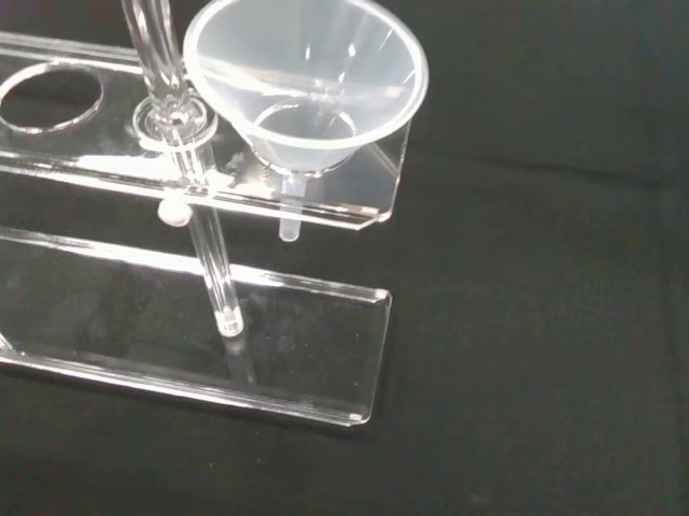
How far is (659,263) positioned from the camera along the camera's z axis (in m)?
0.472

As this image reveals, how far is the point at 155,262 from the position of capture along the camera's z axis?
1.511ft

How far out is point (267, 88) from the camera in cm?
26.7

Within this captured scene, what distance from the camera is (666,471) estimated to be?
38.3 centimetres

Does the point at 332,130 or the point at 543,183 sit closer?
the point at 332,130

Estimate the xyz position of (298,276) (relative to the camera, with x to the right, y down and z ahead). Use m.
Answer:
(-0.034, 0.012, 0.456)

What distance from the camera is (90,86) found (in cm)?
30.9

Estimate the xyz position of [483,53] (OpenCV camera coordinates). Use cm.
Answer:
(12.6, -19.1, 61.2)

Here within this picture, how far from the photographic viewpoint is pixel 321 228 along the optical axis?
0.484 metres

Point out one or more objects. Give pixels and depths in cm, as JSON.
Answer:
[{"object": "stand", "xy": [215, 355], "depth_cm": 41.9}]

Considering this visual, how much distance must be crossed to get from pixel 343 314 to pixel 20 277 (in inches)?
8.70

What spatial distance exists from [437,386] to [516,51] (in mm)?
356

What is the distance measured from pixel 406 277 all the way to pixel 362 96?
212 mm

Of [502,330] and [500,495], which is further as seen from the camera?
[502,330]

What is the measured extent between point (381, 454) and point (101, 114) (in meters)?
0.238

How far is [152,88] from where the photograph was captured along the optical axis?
0.266 m

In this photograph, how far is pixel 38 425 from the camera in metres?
0.391

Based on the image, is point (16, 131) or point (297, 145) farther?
point (16, 131)
